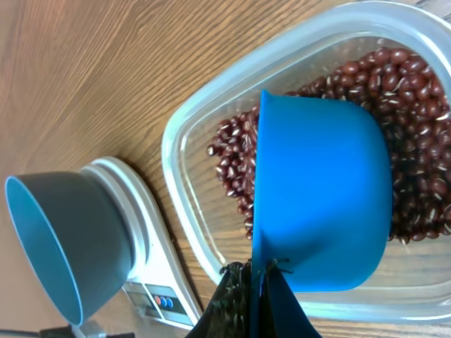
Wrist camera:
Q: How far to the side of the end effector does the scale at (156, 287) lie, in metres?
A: Left 0.125m
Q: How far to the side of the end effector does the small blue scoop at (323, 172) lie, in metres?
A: Right 0.021m
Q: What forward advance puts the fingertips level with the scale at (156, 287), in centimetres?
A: Approximately 19.4cm
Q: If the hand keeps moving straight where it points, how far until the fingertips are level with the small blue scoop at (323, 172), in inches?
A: Approximately 0.9in
